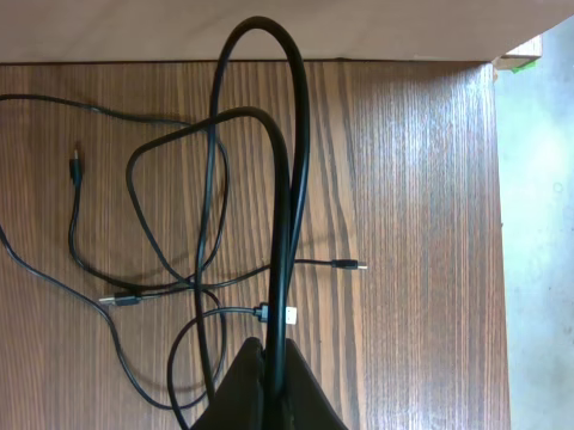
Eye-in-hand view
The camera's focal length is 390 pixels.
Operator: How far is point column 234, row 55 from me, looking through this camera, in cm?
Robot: Depth: 32.1 cm.
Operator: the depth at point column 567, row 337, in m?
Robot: It's roughly 1.313 m from the lens.
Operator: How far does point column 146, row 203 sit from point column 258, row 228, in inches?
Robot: Best guess: 3.8 in.
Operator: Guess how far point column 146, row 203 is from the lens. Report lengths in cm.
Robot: 31.8 cm.
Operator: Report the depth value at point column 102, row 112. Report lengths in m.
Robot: 0.312 m.
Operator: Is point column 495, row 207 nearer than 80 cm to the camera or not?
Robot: Yes
